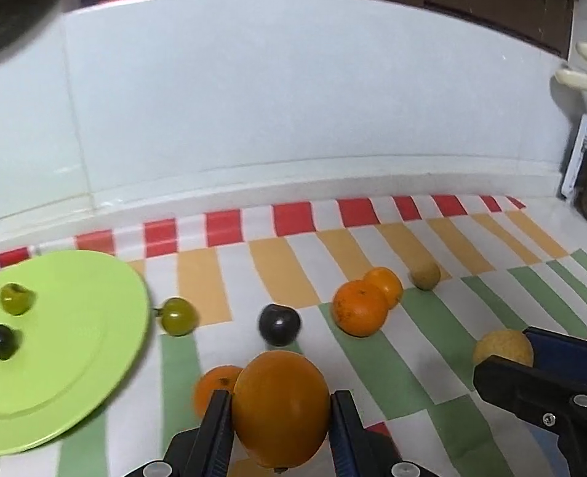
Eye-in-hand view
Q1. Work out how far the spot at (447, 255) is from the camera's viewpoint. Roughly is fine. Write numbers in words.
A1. Thirty-seven centimetres

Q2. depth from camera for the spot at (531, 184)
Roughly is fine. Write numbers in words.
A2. Fifty-three centimetres

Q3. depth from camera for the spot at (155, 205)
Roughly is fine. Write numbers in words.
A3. Thirty-six centimetres

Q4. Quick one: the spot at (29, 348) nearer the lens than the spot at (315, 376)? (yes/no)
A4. No

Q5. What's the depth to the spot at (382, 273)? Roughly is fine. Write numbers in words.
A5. Thirty centimetres

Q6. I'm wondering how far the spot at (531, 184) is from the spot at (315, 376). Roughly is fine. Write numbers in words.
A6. Fifty-nine centimetres

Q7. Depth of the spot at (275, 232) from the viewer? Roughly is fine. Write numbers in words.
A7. Forty centimetres

